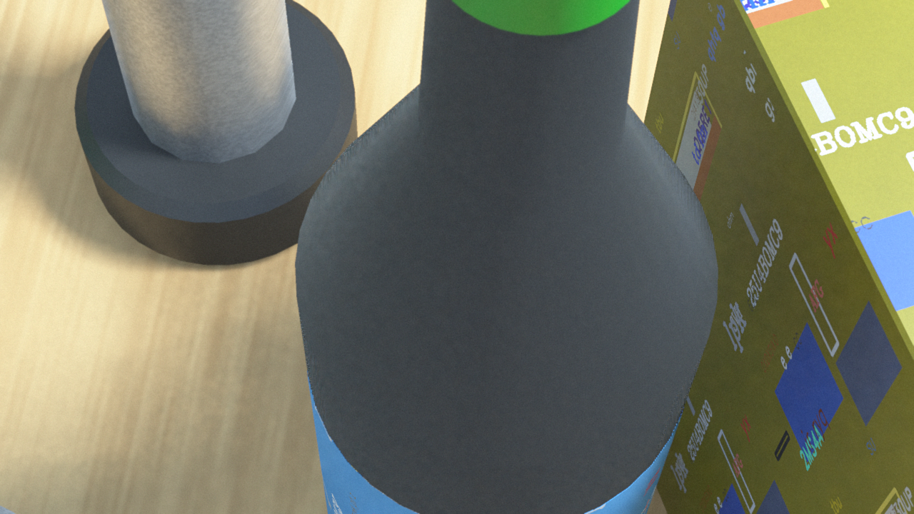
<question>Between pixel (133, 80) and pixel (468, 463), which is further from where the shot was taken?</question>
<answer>pixel (133, 80)</answer>
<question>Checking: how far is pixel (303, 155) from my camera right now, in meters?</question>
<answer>0.507 meters</answer>
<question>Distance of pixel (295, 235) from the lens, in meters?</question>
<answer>0.525 meters</answer>
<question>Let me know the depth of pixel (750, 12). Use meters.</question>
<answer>0.328 meters</answer>
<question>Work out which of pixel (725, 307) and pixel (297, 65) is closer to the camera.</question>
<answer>pixel (725, 307)</answer>
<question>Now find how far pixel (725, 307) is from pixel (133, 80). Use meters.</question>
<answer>0.179 meters</answer>
